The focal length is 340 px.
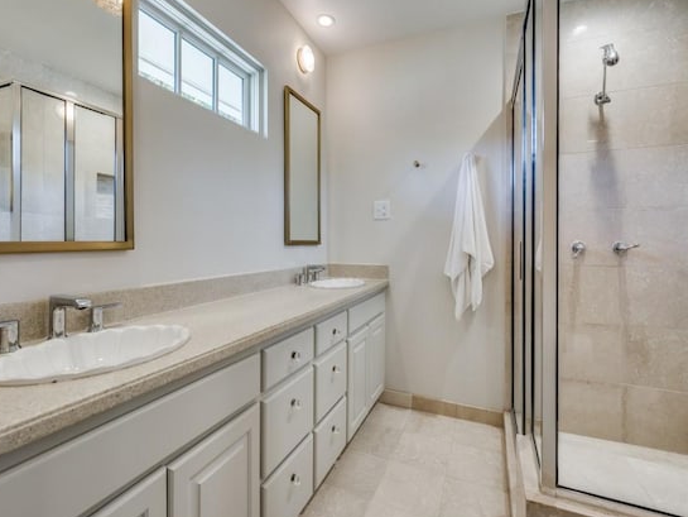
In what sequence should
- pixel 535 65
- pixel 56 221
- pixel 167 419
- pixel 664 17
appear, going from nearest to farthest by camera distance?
pixel 167 419 → pixel 56 221 → pixel 535 65 → pixel 664 17

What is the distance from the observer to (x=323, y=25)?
7.41 feet

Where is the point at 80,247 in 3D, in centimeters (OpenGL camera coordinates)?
(-84, 4, -109)

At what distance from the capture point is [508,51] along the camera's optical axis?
2111 millimetres

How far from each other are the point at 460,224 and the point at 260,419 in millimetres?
1604

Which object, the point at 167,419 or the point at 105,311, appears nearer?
the point at 167,419

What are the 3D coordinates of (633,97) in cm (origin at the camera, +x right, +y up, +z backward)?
(148, 82, -173)

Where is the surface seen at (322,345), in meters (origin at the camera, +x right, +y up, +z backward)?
(-0.10, -0.39, -1.54)

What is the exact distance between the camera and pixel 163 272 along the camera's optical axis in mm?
1379

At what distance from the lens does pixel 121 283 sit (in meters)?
1.23

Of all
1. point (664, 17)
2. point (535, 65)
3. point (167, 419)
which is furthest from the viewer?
point (664, 17)

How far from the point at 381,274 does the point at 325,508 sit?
1.43 meters

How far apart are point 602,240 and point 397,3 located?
5.91 ft

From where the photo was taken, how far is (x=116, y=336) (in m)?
1.06

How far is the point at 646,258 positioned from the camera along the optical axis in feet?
5.70

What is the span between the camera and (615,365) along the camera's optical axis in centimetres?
182

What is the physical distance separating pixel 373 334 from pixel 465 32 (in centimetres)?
207

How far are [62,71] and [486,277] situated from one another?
2.24 m

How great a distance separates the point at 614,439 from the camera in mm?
1819

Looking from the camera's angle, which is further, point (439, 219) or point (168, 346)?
point (439, 219)

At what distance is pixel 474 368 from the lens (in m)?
2.25

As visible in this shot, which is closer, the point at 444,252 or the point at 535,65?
the point at 535,65

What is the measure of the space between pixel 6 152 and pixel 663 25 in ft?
8.95
